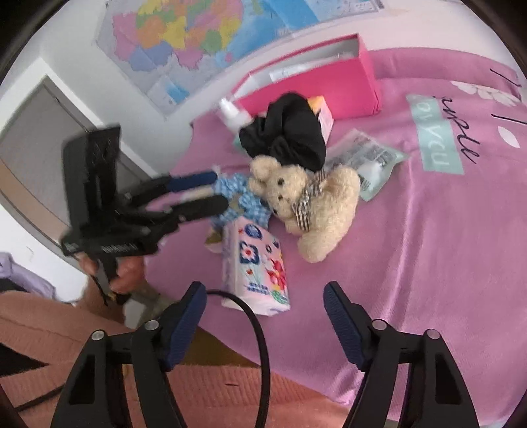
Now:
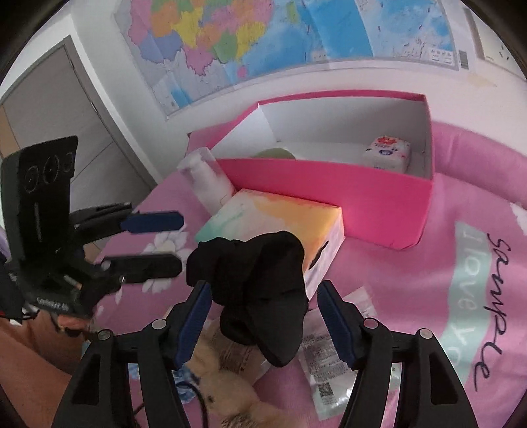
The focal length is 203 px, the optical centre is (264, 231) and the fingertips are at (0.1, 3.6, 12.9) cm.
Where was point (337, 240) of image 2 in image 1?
[328, 116]
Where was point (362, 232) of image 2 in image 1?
[344, 113]
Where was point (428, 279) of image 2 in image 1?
[395, 117]
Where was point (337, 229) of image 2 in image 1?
[325, 109]
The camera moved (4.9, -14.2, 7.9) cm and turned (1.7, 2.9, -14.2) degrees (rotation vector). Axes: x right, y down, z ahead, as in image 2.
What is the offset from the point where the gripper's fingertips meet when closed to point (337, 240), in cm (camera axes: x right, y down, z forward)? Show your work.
Same point in image 1: (328, 116)
Lens distortion: too large to triangulate
Estimated depth ≈ 18.2 cm
Right of the camera ≈ 6.8 cm
Down from the camera ≈ 0.8 cm
From the fingertips = (right, down, depth) - fingertips = (6.8, 0.8, 18.2) - (0.1, 3.6, 12.9) = (6.7, -2.8, 5.3) cm
Between the fingers? no
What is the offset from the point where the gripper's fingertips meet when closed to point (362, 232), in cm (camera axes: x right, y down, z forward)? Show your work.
Same point in image 1: (344, 113)
Lens distortion: too large to triangulate
Estimated depth ≈ 18.1 cm
Right of the camera ≈ 9.5 cm
Down from the camera ≈ 0.1 cm
From the fingertips = (right, down, depth) - fingertips = (9.5, 0.1, 18.1) - (0.1, 3.6, 12.9) = (9.4, -3.5, 5.2) cm
Between the fingers? no
